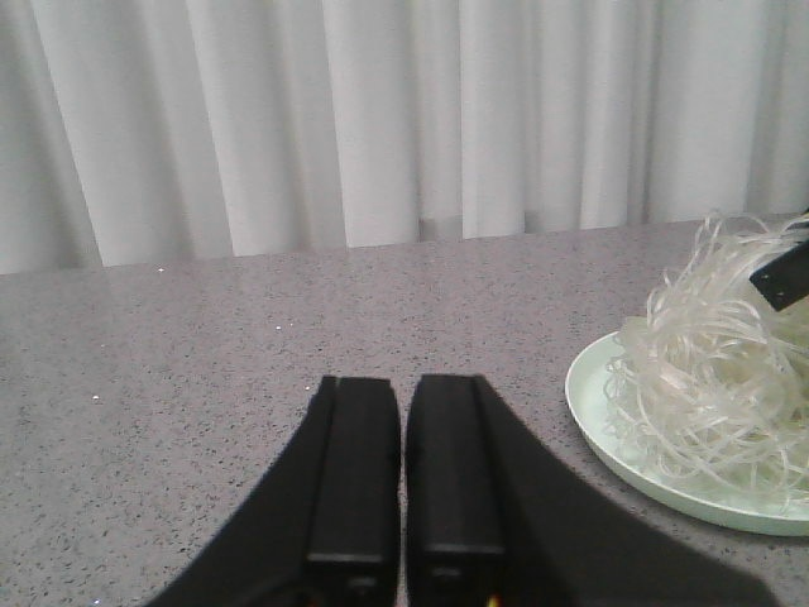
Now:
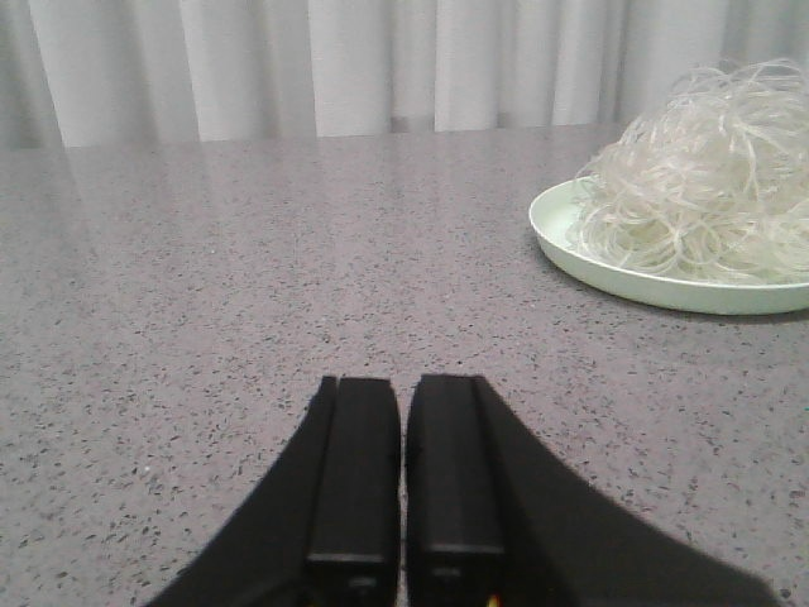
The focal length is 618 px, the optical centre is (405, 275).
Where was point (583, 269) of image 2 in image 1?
[623, 473]
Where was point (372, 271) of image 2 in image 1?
hidden
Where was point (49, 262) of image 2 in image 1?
[93, 441]
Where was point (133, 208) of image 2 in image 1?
[171, 358]
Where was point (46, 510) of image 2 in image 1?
out of view
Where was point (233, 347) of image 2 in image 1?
hidden
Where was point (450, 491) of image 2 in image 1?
on the gripper
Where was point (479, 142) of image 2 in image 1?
[508, 254]
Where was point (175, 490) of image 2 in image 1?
out of view
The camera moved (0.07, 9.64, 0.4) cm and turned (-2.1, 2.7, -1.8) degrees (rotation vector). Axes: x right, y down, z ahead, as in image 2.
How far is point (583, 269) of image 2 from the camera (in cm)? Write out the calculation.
Match in image 1: (623, 473)
Lens distortion: small
With the camera's turn undone = (623, 473) rotated by (2.1, -2.7, 1.8) degrees = (583, 452)
Shift in y = 452 - 269 = 183 px
Pixels from centre = 452 - 275 = 177 px
Depth = (focal length * move down - pixels from centre * move ahead) / shift = (618 * 9.64 - 177 * 0.4) / 183 = (5957.52 - 70.8) / 183 = 5886.72 / 183 = 32.2 cm
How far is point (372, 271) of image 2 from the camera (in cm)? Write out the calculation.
Match in image 1: hidden, so can't triangulate
Estimated depth ~ 36.7 cm
